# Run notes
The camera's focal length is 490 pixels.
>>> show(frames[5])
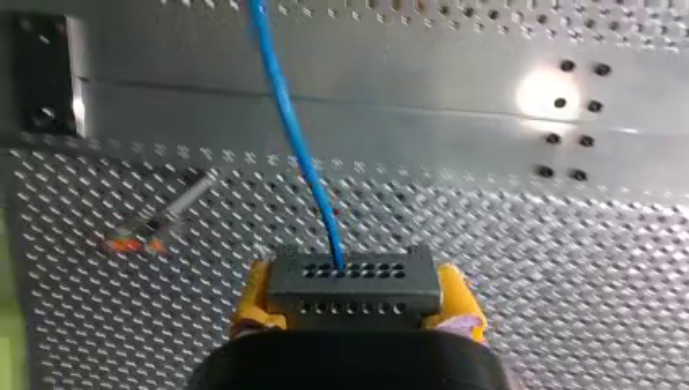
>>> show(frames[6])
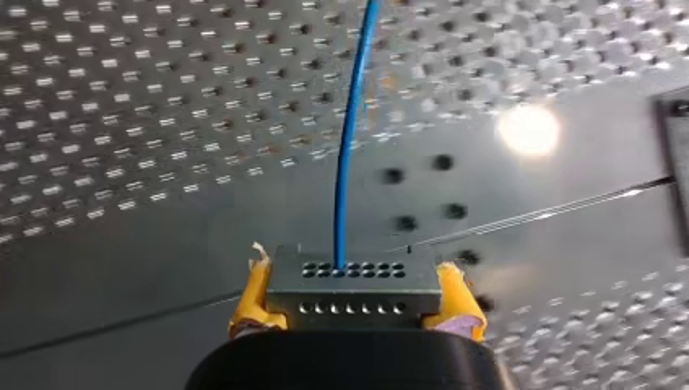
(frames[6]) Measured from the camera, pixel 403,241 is 0.296 metres away.
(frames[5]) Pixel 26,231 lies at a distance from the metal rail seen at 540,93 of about 0.490 metres.
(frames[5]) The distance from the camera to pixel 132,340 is 0.505 metres.
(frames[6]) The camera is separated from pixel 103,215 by 0.293 metres.
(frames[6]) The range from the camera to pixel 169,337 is 0.304 metres.
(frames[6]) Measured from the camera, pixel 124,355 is 0.306 metres away.
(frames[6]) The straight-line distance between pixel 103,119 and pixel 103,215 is 0.056 metres.
